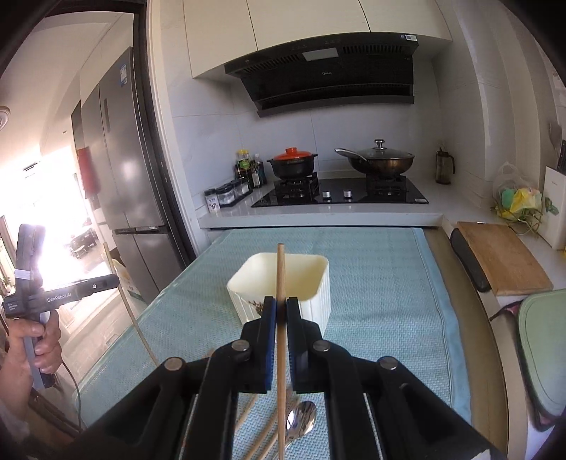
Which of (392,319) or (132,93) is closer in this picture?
(392,319)

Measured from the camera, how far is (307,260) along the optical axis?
408mm

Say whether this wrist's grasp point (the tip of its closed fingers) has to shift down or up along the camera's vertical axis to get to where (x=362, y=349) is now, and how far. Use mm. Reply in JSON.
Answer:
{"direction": "down", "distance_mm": 149}

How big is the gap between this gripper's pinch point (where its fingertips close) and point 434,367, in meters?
0.334

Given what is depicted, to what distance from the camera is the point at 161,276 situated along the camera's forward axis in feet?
4.161

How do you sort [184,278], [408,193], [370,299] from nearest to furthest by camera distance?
[370,299] → [184,278] → [408,193]

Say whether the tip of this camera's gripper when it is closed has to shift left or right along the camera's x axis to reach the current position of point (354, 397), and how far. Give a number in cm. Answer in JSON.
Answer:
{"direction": "right", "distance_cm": 2.2}

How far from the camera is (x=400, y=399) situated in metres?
0.049

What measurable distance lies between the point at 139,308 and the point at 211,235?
4.719ft

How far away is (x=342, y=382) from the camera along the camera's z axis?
0.060 metres

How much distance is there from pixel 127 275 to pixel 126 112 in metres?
1.422

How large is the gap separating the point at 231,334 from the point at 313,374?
0.394m

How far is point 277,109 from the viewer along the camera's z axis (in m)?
1.050

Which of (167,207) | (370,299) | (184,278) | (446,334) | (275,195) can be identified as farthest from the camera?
(275,195)

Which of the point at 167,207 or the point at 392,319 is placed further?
the point at 167,207

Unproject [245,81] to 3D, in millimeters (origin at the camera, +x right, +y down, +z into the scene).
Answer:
(-179, -864, 900)

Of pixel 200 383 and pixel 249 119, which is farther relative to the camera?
pixel 249 119

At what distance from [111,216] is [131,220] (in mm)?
316

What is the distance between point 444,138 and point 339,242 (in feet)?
3.054

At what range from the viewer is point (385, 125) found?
0.969m

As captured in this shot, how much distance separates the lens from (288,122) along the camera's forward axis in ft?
3.780

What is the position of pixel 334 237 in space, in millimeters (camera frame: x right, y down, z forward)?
(182, -24, 700)

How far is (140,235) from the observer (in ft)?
3.778

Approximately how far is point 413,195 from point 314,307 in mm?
744

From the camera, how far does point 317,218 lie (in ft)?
2.523

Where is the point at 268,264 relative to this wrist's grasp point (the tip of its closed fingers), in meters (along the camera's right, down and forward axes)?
(-0.023, 0.003, 0.312)

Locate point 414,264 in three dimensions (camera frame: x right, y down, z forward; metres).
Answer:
(0.361, 0.053, 0.499)
